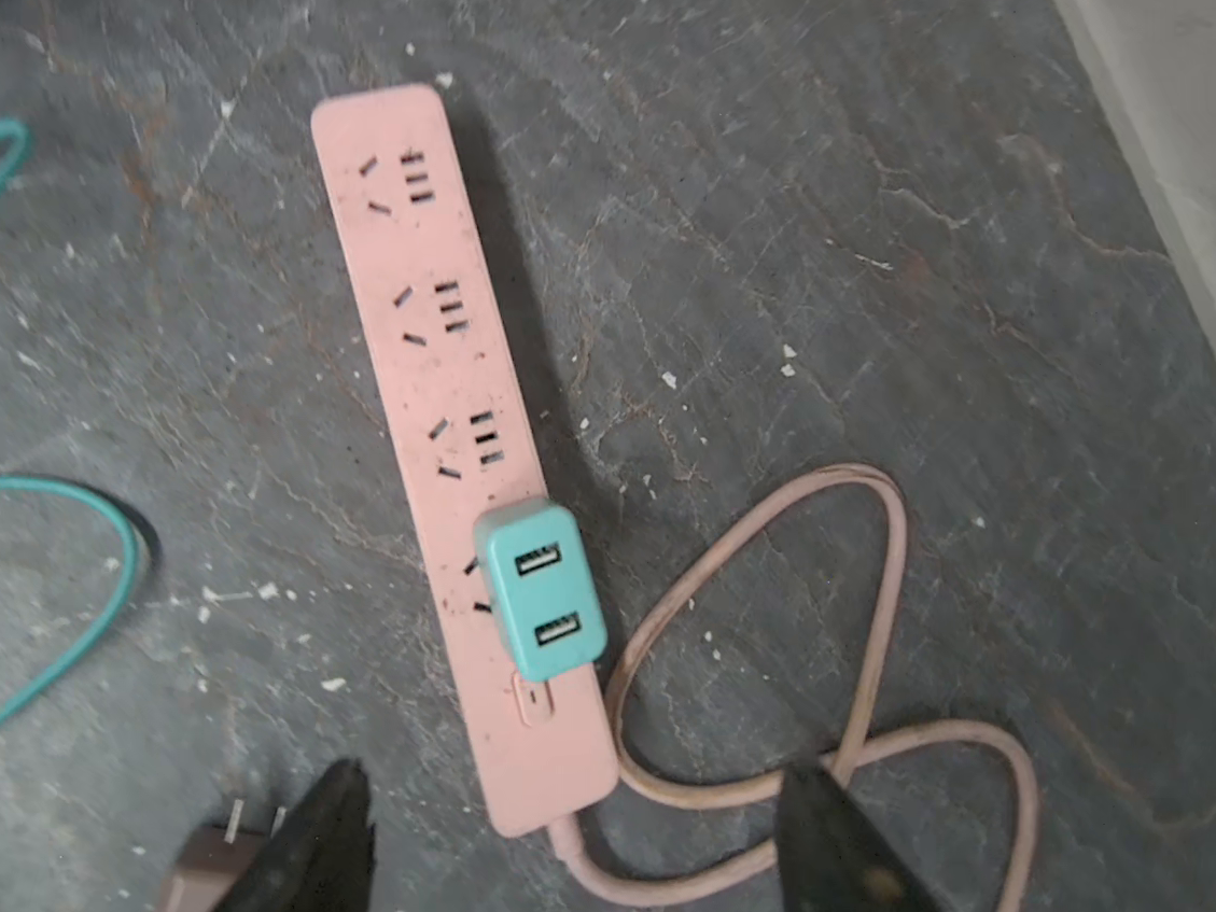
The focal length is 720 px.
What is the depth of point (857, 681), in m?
0.290
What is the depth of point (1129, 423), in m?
0.338
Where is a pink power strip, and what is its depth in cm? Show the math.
Location: (385, 142)
Edges: (401, 473), (532, 439)
Apparent size = sqrt((532 - 401)^2 + (473 - 439)^2) = 135 px
Real size ≈ 4.3 cm
Depth = focal length * real size / apparent size = 720 * 4.3 / 135 = 22.9 cm
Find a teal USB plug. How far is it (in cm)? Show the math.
Location: (529, 542)
Edges: (492, 603), (590, 574)
Apparent size = sqrt((590 - 492)^2 + (603 - 574)^2) = 102 px
Real size ≈ 2.7 cm
Depth = focal length * real size / apparent size = 720 * 2.7 / 102 = 19.1 cm
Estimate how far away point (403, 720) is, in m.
0.247
